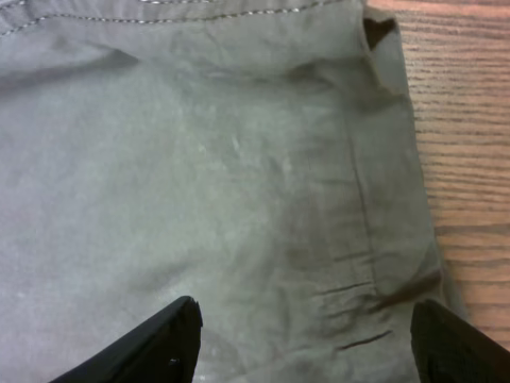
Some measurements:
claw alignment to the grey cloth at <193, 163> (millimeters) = 58 to the left / 10 up
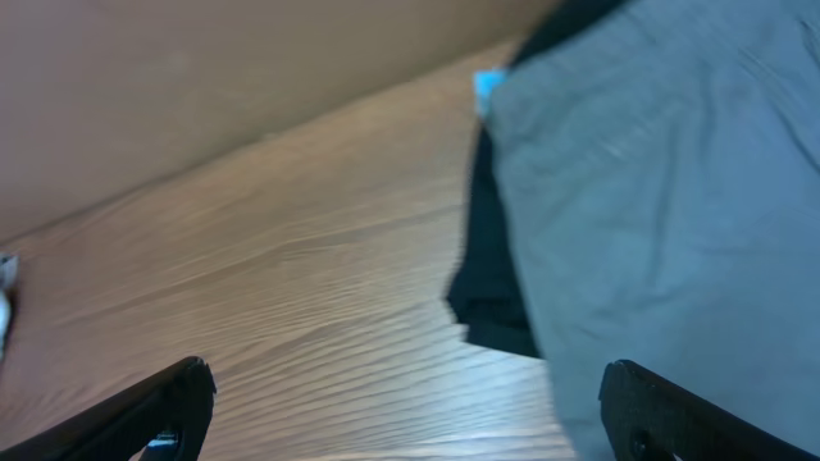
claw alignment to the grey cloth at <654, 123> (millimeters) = 200 to the right / 10 up
